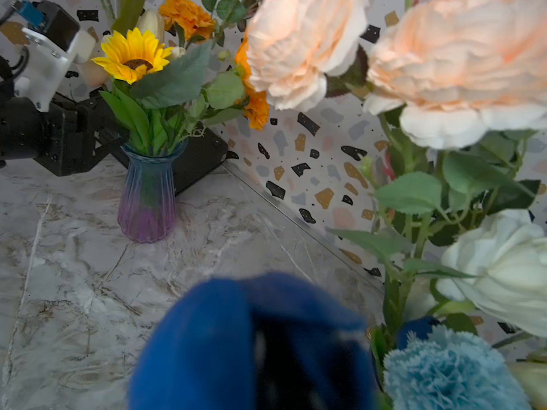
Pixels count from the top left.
- A vertical partition drawn in the image halfway between the broad leaf at (412, 195) and the vase at (146, 214) splits the picture in two. Which part holds the vase at (146, 214): right or left?
- left
- At a constant speed, which of the broad leaf at (412, 195) or the sunflower at (138, 55) would the camera reach later if heading straight for it?
- the sunflower
- With zero at the image's left edge, would a horizontal ruler reading at the vase at (146, 214) exceed one at the broad leaf at (412, 195)?
- no
- If you were aiming the camera, would you swing it right or left to put the sunflower at (138, 55) dead centre?
- left
- Someone ordered these by distance from the lens, farthest first: the broad leaf at (412, 195), then the vase at (146, 214). Is that correct or wrong?
- wrong
